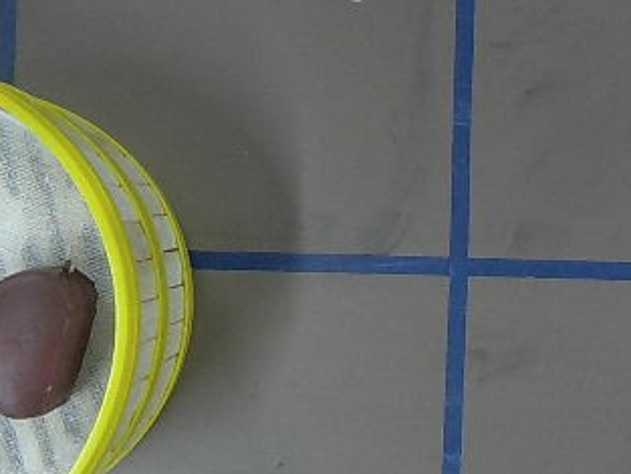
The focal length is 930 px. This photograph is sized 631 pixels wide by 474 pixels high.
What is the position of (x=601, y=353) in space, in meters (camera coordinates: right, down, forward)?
(0.155, 0.064, 0.493)

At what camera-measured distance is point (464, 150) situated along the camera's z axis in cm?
49.6

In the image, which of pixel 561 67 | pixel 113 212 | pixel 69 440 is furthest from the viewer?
pixel 561 67

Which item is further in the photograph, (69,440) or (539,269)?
(539,269)

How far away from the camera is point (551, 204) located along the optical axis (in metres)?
0.493

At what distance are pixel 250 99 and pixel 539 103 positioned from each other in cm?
15.4

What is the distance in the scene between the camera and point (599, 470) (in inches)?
19.44

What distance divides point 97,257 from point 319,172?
13.2 centimetres

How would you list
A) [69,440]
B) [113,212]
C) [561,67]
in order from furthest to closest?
[561,67], [69,440], [113,212]

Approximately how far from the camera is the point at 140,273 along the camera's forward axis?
400 millimetres

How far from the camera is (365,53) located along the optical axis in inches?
19.62

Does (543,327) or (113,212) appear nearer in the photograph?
(113,212)

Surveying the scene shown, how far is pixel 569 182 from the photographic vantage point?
0.493 metres

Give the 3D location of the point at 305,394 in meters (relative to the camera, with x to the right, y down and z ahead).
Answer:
(-0.005, 0.085, 0.503)

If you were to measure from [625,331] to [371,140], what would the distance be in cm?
17.2

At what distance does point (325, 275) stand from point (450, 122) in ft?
0.348

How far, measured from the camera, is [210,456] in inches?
19.96

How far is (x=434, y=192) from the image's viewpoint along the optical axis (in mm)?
497

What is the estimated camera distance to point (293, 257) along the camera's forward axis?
50.3 centimetres

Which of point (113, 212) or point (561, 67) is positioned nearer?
point (113, 212)

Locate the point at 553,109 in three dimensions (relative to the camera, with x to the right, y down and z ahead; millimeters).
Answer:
(128, -68, 493)

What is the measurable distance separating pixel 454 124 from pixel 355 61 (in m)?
0.062

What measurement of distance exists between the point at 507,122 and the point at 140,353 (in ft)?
0.751
